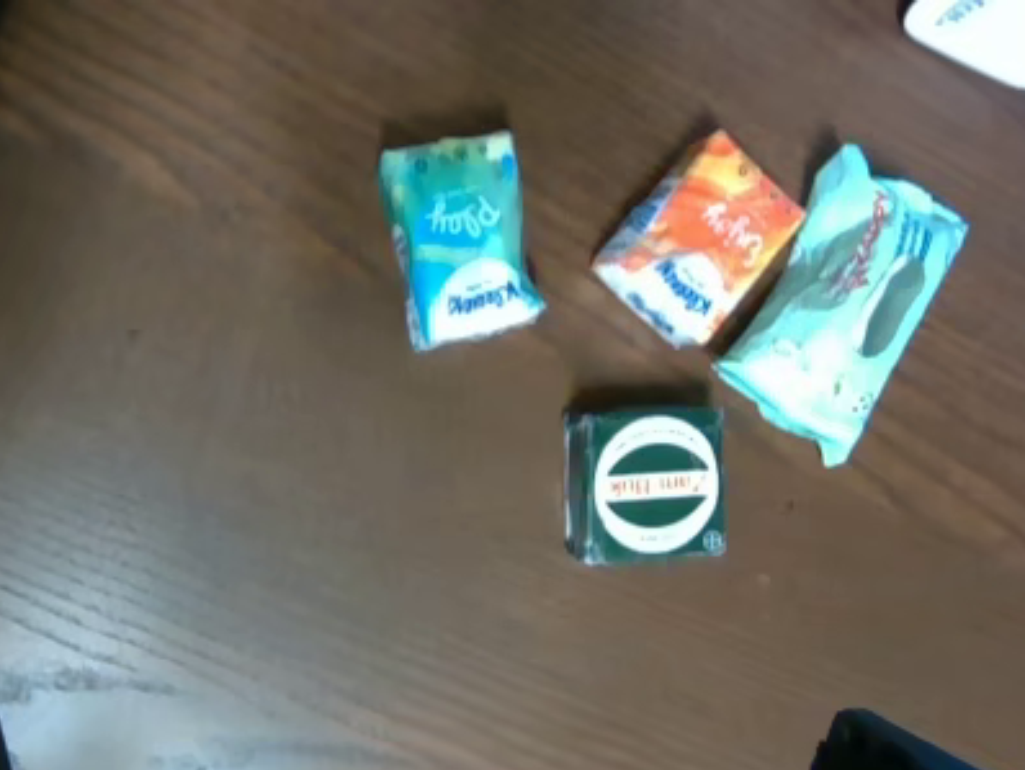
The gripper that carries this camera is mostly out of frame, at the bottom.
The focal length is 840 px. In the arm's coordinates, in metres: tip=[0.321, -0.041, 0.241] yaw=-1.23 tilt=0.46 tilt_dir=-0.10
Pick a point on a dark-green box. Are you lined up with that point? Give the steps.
Dark-green box: pixel (642, 451)
Spot straight below the gripper: (275, 521)
Offset right in the image ≈ 0.146 m
Offset up in the image ≈ 0.031 m
Image right, in the arm's axes = (cos(yaw), sin(yaw)) = (cos(-1.23), sin(-1.23)) = (0.334, -0.942)
Image up, in the arm's axes = (-sin(yaw), cos(yaw)) = (0.942, 0.334)
Move = offset right × image right + offset up × image up = 0.146 × (0.334, -0.942) + 0.031 × (0.942, 0.334) = (0.078, -0.127) m
Target = tip + move = (0.321, -0.041) + (0.078, -0.127) = (0.399, -0.168) m
Distance to move = √(0.078² + (-0.127)²) = 0.149 m
Lined up (within 0.02 m)? 0.149 ≥ 0.02, so no
